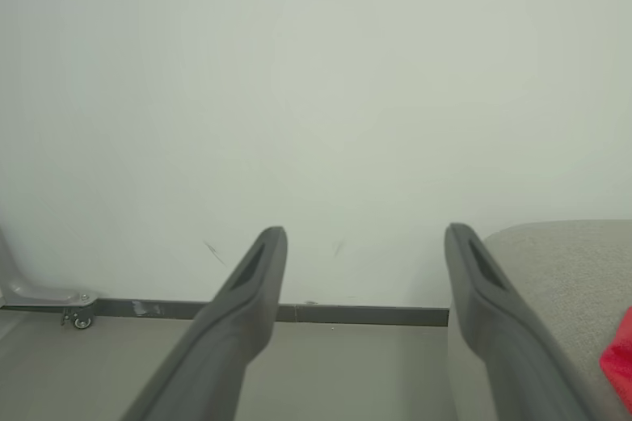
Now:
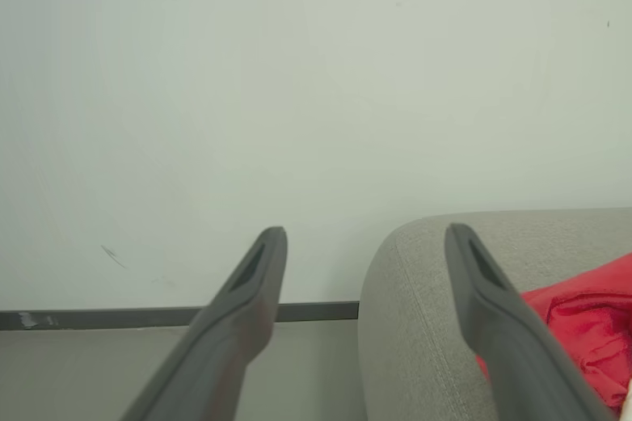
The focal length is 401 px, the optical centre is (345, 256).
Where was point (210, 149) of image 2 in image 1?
[308, 156]
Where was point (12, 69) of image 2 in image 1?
[141, 84]
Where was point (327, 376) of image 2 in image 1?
[409, 381]
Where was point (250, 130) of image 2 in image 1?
[346, 138]
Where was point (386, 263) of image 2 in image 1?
hidden
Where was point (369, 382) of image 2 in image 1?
[462, 388]
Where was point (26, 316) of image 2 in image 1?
[138, 304]
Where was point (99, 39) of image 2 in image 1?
[216, 57]
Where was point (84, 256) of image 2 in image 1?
[190, 253]
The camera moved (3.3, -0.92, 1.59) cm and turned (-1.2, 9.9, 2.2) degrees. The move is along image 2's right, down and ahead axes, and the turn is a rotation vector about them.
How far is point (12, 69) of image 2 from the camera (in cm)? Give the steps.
Match in image 1: (141, 84)
Lens distortion: too large to triangulate
Depth ~ 61.8 cm
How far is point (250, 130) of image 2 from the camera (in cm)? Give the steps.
Match in image 1: (346, 138)
Lens distortion: small
Corrected for the turn = (346, 138) rotated by (1.2, -9.9, -2.2) degrees = (271, 128)
Disparity in x = 271 - 250 = 21 px
Pixels from centre = 271 - 345 = -74 px
Depth = (focal length * move right - pixels from centre * move ahead) / disparity = (401 * 3.3 - (-74) * 1.59) / 21 = (1323.3 - (-117.66)) / 21 = 1440.96 / 21 = 68.6 cm
